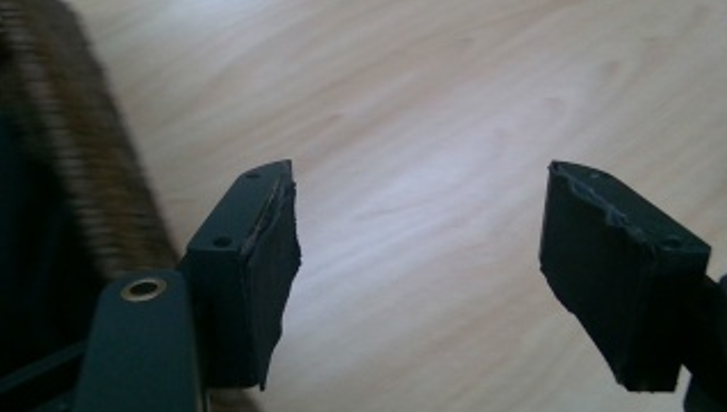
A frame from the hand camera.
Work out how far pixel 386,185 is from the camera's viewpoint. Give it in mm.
approx. 270 mm
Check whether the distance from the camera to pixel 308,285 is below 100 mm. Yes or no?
no
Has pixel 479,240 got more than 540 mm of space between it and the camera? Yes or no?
no
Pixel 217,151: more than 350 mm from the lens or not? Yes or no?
no
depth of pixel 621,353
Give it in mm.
approx. 75 mm
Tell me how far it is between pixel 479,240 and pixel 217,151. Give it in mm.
approx. 151 mm
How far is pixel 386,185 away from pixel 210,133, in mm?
approx. 103 mm
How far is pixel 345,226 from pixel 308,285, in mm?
approx. 36 mm
